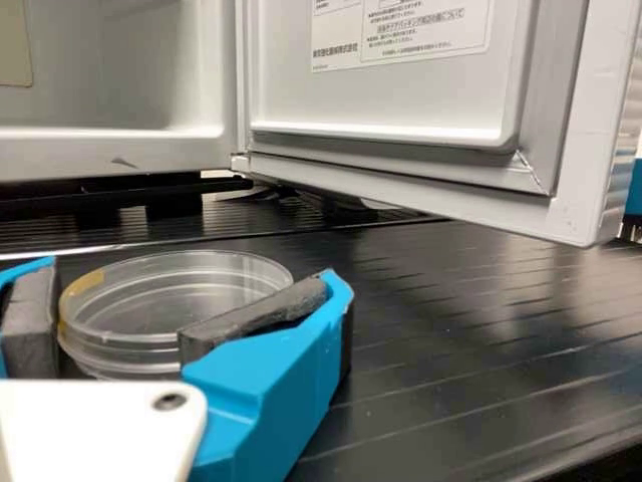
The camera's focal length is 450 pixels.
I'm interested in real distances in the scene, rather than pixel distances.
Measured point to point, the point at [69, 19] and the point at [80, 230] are 381 mm apart.
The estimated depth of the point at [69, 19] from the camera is 591 mm.
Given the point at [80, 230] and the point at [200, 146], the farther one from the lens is the point at [200, 146].
